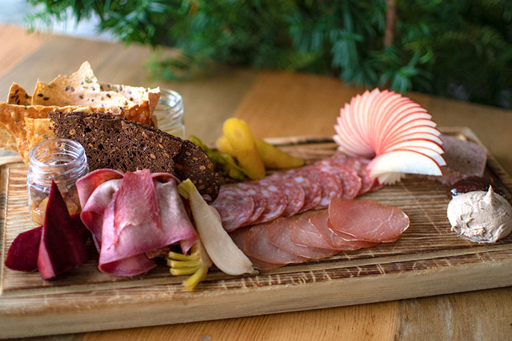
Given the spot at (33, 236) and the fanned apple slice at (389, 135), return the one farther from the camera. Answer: fanned apple slice at (389, 135)
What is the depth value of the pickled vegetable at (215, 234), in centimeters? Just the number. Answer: 52.1
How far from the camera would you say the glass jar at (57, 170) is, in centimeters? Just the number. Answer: 52.3
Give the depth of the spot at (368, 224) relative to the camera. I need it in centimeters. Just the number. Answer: 55.8
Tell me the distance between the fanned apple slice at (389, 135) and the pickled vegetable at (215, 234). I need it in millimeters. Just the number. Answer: 175
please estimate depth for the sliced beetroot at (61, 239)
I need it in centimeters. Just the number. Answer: 50.7
